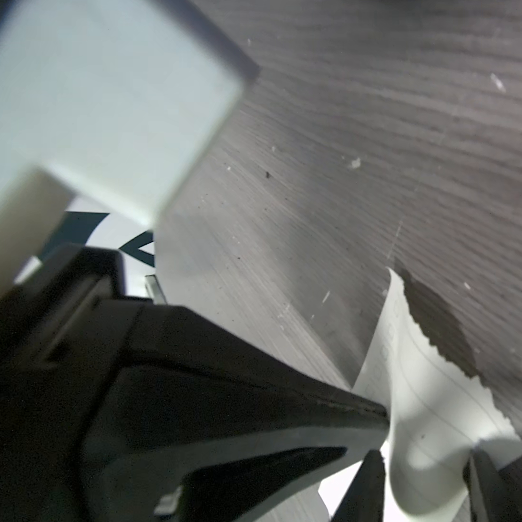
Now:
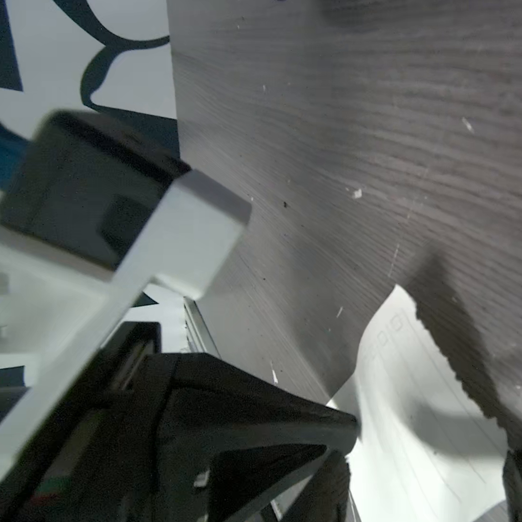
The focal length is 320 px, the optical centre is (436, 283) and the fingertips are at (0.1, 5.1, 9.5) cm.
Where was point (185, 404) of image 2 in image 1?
[139, 392]
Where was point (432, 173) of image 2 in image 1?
[449, 140]
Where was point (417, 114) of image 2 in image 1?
[435, 70]
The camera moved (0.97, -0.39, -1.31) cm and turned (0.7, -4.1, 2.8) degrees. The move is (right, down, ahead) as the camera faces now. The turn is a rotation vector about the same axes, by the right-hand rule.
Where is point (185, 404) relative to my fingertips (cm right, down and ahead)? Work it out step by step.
Same point in image 1: (139, 392)
Lens distortion: small
Without the rotation = (139, 392) rotated by (-0.7, 4.1, -2.8) degrees = (183, 403)
Shift in x = 183 − 185 = -2 px, too small to triangulate
Depth ≈ 11.9 cm
Right of the camera ≈ -9.3 cm
Down from the camera ≈ 4.2 cm
Offset = (right, down, depth) − fingertips = (-9.3, 4.2, 11.9) − (0.1, 5.1, 9.5) = (-9.4, -0.9, 2.4) cm
Would closing now pinch that exact spot? no
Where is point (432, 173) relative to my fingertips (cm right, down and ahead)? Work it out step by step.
Same point in image 1: (449, 140)
Lens distortion: small
Without the rotation = (449, 140) rotated by (-0.7, 4.1, -2.8) degrees = (465, 143)
Shift in x = 465 − 432 = 33 px
Pixels from centre = 465 − 436 = 29 px
Depth = (focal length × move right − pixels from centre × move ahead) / shift = (320 × 0.97 − 29 × (-1.31)) / 33 = (310.4 − (-37.99)) / 33 = 348.39 / 33 = 10.6 cm
Right of the camera ≈ -0.1 cm
Down from the camera ≈ -3.4 cm
Offset = (right, down, depth) − fingertips = (-0.1, -3.4, 10.6) − (0.1, 5.1, 9.5) = (-0.2, -8.5, 1.1) cm
Would closing now pinch that exact spot? no
